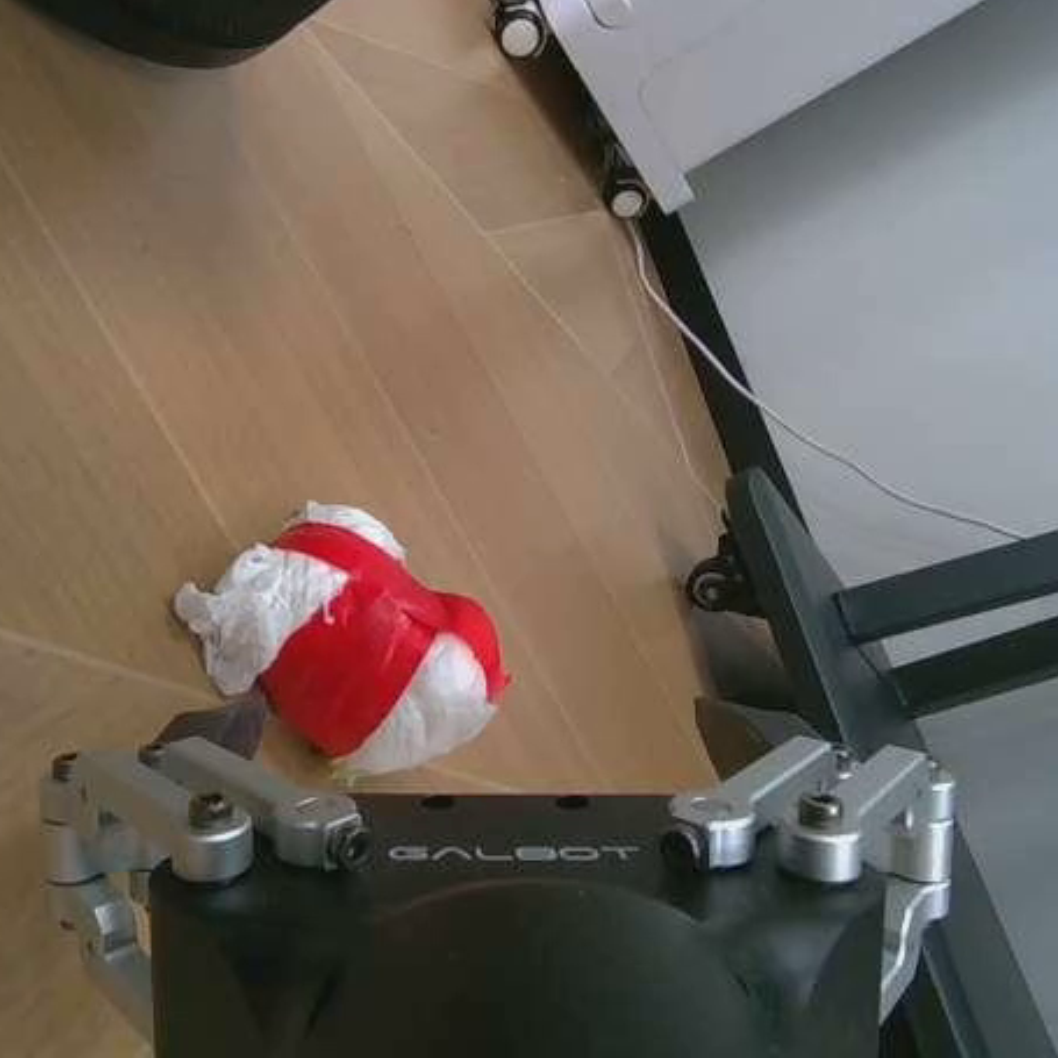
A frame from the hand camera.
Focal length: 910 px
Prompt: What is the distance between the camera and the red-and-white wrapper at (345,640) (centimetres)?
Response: 22.8 centimetres.

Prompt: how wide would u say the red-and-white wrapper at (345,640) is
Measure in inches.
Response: 2.1 inches.

